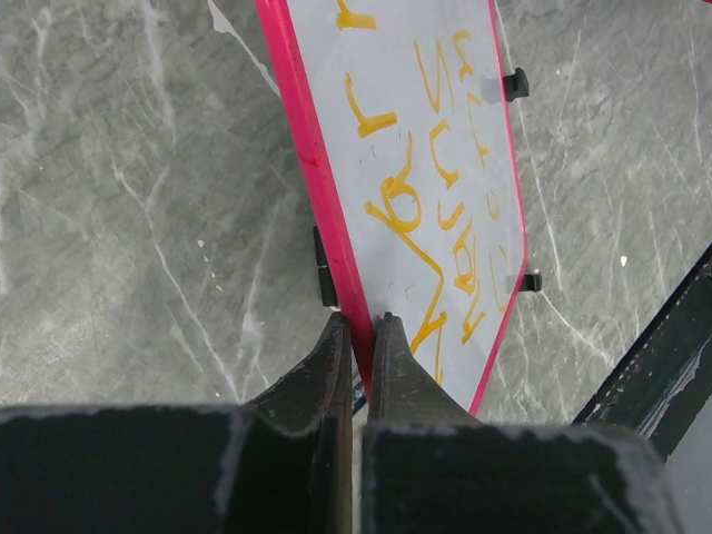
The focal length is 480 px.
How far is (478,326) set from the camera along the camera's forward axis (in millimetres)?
223

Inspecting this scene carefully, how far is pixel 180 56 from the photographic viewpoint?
29.3 centimetres

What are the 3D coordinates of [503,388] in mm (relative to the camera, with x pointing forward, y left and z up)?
(388, -122, -101)

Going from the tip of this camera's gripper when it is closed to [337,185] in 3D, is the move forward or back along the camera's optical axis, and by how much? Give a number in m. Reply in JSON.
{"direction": "back", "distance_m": 0.019}

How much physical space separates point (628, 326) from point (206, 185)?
15.36 inches

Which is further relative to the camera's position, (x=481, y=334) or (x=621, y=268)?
(x=621, y=268)

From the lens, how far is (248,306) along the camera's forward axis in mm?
313

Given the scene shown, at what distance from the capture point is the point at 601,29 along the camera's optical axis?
410 mm

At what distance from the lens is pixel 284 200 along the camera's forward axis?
318 mm

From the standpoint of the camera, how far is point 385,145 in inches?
6.09

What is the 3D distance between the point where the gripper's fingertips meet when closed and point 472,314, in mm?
82

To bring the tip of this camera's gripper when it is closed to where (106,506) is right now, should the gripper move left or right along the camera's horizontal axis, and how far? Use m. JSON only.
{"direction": "left", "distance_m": 0.022}

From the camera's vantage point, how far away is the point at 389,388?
3.51 inches

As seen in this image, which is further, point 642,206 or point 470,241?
point 642,206

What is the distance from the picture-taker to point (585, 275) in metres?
0.415

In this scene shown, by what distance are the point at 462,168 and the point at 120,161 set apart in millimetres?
196

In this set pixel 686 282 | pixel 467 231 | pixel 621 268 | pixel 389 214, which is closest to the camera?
pixel 389 214

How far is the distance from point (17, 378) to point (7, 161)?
116 millimetres

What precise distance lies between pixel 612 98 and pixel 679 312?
0.225 metres

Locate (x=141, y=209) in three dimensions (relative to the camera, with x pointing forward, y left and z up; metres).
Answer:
(0.289, 0.124, 0.033)

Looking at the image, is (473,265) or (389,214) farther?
(473,265)

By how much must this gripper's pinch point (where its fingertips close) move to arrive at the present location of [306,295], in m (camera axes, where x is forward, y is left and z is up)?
(0.177, 0.038, -0.001)

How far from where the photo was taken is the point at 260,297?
315mm

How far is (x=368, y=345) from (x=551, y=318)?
33.3 centimetres

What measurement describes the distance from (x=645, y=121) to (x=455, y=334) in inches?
14.65

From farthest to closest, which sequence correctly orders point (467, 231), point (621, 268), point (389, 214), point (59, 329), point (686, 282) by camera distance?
1. point (686, 282)
2. point (621, 268)
3. point (59, 329)
4. point (467, 231)
5. point (389, 214)

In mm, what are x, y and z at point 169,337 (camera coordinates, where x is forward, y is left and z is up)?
(297, 111, -43)
